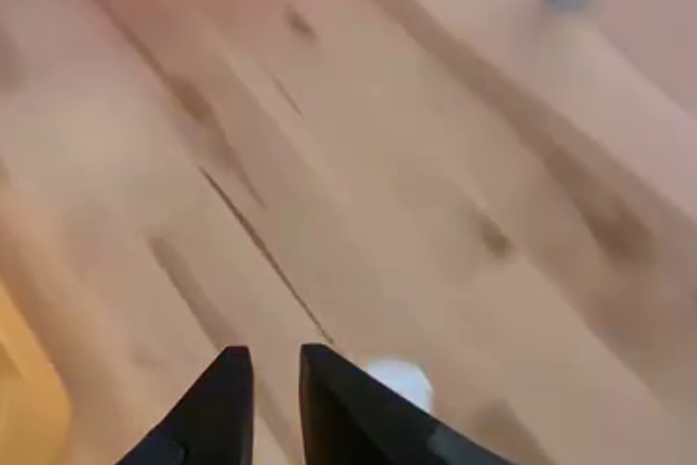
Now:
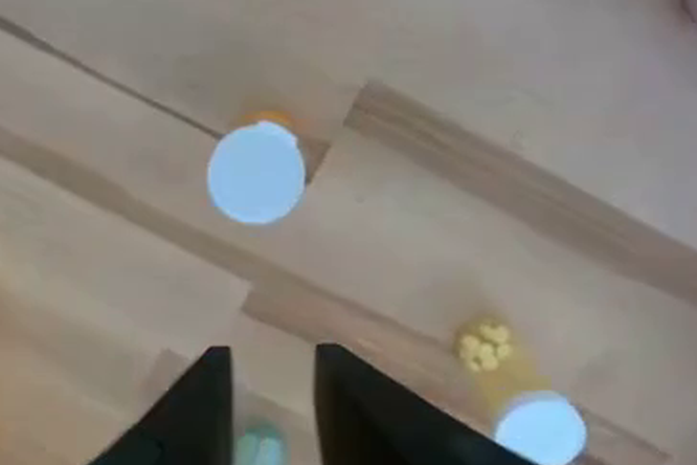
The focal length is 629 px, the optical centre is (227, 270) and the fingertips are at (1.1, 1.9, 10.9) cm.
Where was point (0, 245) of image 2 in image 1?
[149, 376]
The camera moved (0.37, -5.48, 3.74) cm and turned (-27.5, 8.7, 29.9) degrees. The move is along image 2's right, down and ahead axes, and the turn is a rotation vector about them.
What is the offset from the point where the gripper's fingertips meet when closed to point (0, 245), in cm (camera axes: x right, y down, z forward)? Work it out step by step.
Same point in image 1: (149, 376)
Lens distortion: small
Without the rotation = (149, 376) rotated by (27.5, -8.7, -29.9) degrees = (36, 132)
Parallax in y = 132 − 245 = -113 px
Pixels from centre = 132 − 270 = -138 px
Depth = (focal length × move down − pixels from centre × move ahead) ÷ parallax = (629 × (-5.48) − (-138) × 3.74) ÷ (-113) = (-3446.92 − (-516.12)) ÷ (-113) = -2930.8 ÷ (-113) = 25.9 cm
Right of the camera = (x − centre x) × depth ÷ focal length = (0 − 227) × 25.9 ÷ 629 = -9.3 cm
Down from the camera = (y − centre y) × depth ÷ focal length = (245 − 270) × 25.9 ÷ 629 = -1.0 cm
Offset = (right, down, depth) − fingertips = (-9.3, -1.0, 25.9) − (1.1, 1.9, 10.9) = (-10.4, -2.9, 15.0) cm
If I closed now, would that point be between the fingertips? no
